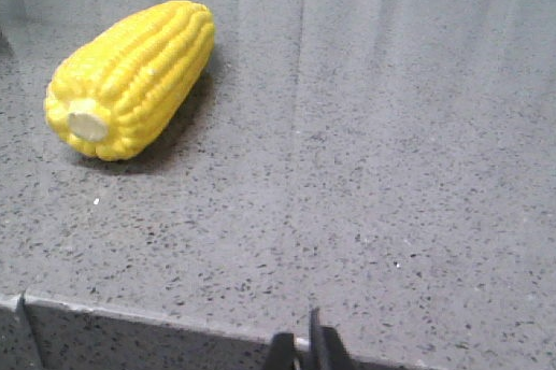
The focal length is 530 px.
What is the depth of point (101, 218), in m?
0.220
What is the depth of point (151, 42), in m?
0.260
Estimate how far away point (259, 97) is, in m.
0.328
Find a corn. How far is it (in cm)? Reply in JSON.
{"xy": [114, 94], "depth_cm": 22.7}
